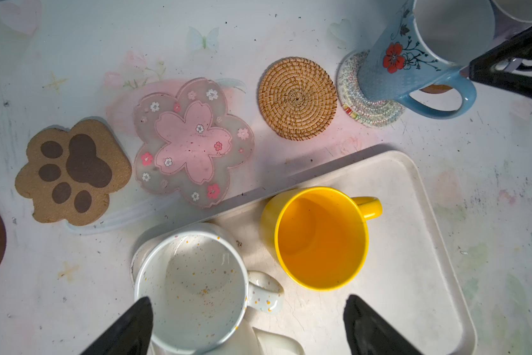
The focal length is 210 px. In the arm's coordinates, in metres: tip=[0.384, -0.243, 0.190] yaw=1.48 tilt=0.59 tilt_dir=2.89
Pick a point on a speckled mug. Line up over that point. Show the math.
Speckled mug: at (199, 285)
Going straight down, the gripper lands at: (238, 253)
Offset right in the picture: about -0.042 m
Offset up in the picture: about -0.053 m
Picture right, in the arm's axes = (cos(yaw), sin(yaw)) = (cos(1.48), sin(1.48)) = (0.091, 0.996)
Picture up, in the arm's axes = (-sin(yaw), cos(yaw)) = (-0.996, 0.091)
Move = offset right * picture right + offset up * picture up = -0.042 * (0.091, 0.996) + (-0.053) * (-0.996, 0.091) = (0.049, -0.047) m
Goal = tip + move = (0.384, -0.243) + (0.049, -0.047) = (0.433, -0.290) m
Distance to move = sqrt(0.049^2 + (-0.047)^2) = 0.068 m
Lined up before the move (within 0.02 m)? 0.068 >= 0.02, so no
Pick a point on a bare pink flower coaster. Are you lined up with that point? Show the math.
Bare pink flower coaster: at (199, 141)
Going straight down, the gripper lands at: (238, 253)
Offset right in the picture: about -0.045 m
Offset up in the picture: about 0.111 m
Picture right, in the arm's axes = (cos(yaw), sin(yaw)) = (cos(1.48), sin(1.48)) = (0.091, 0.996)
Picture up, in the arm's axes = (-sin(yaw), cos(yaw)) = (-0.996, 0.091)
Move = offset right * picture right + offset up * picture up = -0.045 * (0.091, 0.996) + 0.111 * (-0.996, 0.091) = (-0.115, -0.035) m
Goal = tip + move = (0.384, -0.243) + (-0.115, -0.035) = (0.269, -0.278) m
Distance to move = sqrt((-0.115)^2 + (-0.035)^2) = 0.120 m
Lined up (within 0.02 m)? 0.120 >= 0.02, so no
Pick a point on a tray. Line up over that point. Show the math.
Tray: at (406, 282)
Going straight down, the gripper lands at: (238, 253)
Offset right in the picture: about 0.226 m
Offset up in the picture: about -0.062 m
Picture right, in the arm's axes = (cos(yaw), sin(yaw)) = (cos(1.48), sin(1.48)) = (0.091, 0.996)
Picture up, in the arm's axes = (-sin(yaw), cos(yaw)) = (-0.996, 0.091)
Move = offset right * picture right + offset up * picture up = 0.226 * (0.091, 0.996) + (-0.062) * (-0.996, 0.091) = (0.082, 0.219) m
Goal = tip + move = (0.384, -0.243) + (0.082, 0.219) = (0.466, -0.024) m
Distance to move = sqrt(0.082^2 + 0.219^2) = 0.234 m
Lined up before the move (within 0.02 m)? 0.234 >= 0.02, so no
